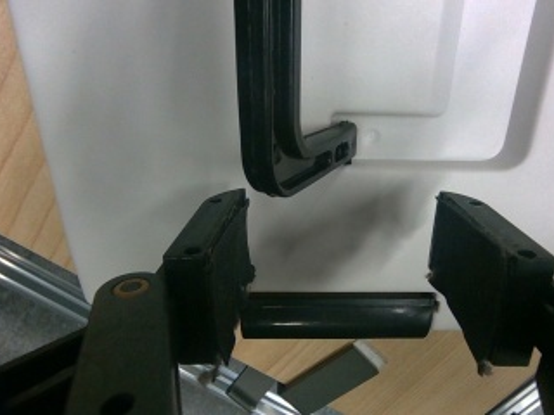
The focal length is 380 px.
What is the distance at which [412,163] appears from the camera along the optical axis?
0.113 m

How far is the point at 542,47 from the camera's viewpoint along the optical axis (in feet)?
0.320

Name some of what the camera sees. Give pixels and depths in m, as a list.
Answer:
- black handle (274, 104): 0.066 m

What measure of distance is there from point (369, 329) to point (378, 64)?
0.086m

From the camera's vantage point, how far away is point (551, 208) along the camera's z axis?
11.2 centimetres

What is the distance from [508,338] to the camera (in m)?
0.069

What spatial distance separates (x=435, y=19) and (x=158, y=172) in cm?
8.9

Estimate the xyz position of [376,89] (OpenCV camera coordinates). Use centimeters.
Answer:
(2.8, -3.3, 10.4)

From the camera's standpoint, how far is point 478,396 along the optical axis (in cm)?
17.8

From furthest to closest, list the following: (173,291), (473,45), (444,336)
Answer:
(444,336) → (473,45) → (173,291)

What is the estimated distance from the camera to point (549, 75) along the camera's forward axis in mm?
98

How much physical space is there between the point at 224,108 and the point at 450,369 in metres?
0.157

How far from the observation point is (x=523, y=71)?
102 mm

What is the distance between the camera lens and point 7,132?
0.455 ft

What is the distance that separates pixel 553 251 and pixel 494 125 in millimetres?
49

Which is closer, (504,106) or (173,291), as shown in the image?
(173,291)

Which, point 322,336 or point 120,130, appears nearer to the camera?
point 120,130

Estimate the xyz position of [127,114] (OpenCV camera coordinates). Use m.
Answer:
(-0.042, -0.026, 0.110)
